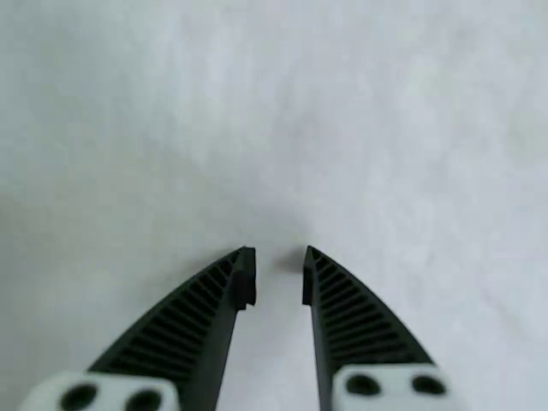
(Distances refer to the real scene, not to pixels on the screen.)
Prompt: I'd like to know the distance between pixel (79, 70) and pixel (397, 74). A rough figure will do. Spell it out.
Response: Ninety-seven millimetres

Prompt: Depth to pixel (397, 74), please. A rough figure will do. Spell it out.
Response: One hundred sixteen millimetres

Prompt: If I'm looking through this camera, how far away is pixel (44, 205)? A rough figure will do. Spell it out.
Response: One hundred twenty-seven millimetres

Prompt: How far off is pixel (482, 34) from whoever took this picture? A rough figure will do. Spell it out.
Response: One hundred fourteen millimetres

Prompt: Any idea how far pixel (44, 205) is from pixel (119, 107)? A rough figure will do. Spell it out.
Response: Forty-one millimetres

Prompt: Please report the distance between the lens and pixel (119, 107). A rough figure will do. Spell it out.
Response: One hundred twenty-one millimetres

